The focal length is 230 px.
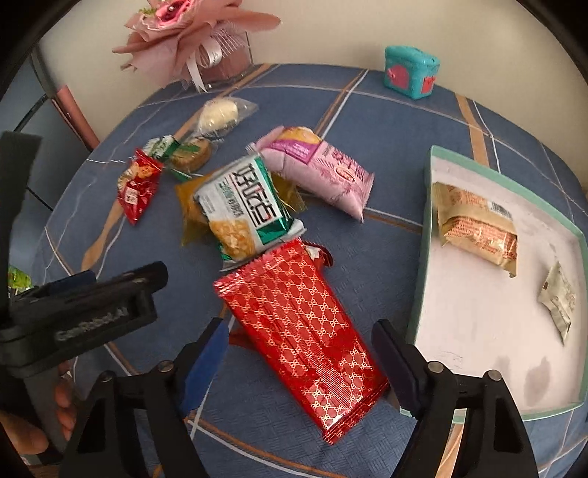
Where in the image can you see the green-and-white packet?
[246,209]

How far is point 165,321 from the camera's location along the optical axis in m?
0.16

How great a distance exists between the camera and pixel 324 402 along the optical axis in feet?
0.36

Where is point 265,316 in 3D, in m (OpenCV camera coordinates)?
(-0.018, 0.031, 0.120)

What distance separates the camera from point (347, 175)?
0.16 m

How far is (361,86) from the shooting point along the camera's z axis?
0.29 meters

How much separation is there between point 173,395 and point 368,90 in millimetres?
421

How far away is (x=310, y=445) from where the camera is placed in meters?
0.11

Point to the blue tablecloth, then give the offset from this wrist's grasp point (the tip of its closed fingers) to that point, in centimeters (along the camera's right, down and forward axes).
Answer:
(397, 121), offset (13.0, -21.6, 10.7)

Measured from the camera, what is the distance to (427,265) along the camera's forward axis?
13.0 cm

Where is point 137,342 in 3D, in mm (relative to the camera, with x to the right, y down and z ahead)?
(-145, 76, 157)

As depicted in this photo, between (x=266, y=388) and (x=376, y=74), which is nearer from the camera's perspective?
(x=266, y=388)

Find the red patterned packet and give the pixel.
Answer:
(300,327)

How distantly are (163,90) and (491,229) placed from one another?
0.82m

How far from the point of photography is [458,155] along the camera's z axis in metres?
0.17

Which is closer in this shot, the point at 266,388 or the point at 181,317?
the point at 266,388

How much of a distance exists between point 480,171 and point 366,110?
172 mm

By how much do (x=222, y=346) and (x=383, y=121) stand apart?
29.7cm

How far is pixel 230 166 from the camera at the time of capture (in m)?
0.14

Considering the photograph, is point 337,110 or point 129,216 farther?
point 337,110

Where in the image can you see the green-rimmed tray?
(422,257)
